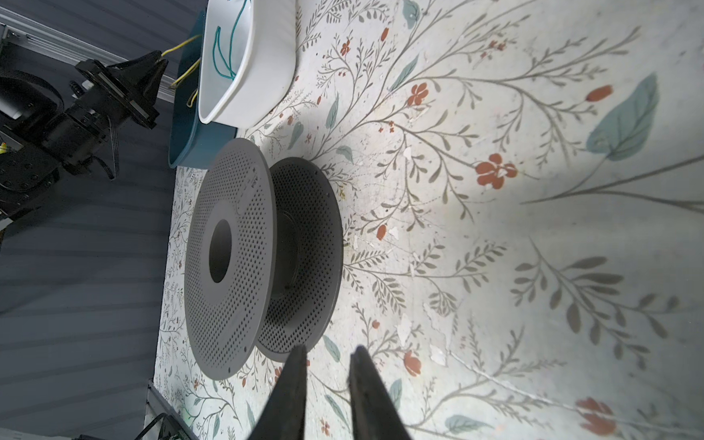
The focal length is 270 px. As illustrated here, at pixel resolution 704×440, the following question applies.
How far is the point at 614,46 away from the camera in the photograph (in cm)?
12.4

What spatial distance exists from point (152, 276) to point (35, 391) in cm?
26.9

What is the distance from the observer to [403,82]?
199 millimetres

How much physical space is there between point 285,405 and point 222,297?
0.180 m

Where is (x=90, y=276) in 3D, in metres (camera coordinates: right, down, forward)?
(-0.596, 0.120, 0.568)

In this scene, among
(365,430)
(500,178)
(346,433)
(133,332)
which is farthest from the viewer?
(133,332)

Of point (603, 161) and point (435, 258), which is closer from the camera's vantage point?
point (603, 161)

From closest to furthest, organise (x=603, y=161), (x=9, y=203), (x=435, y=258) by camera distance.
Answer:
(x=603, y=161)
(x=435, y=258)
(x=9, y=203)

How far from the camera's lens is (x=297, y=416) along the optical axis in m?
0.071

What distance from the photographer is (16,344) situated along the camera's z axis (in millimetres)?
478

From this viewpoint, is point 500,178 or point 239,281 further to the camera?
point 239,281

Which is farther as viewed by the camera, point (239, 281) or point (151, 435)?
point (151, 435)

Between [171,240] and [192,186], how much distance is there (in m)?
0.161

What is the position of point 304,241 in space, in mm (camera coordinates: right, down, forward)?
(-47, 19, 257)

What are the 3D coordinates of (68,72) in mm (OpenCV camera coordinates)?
(-689, -337, 581)

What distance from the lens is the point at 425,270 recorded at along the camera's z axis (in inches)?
6.82

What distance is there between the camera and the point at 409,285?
179 millimetres

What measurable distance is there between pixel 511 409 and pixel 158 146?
2.903 feet

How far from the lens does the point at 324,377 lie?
22.2cm

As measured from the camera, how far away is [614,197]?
0.120 metres

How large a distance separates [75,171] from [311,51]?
364mm

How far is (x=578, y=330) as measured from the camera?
124 millimetres

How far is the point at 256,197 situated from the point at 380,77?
0.133m
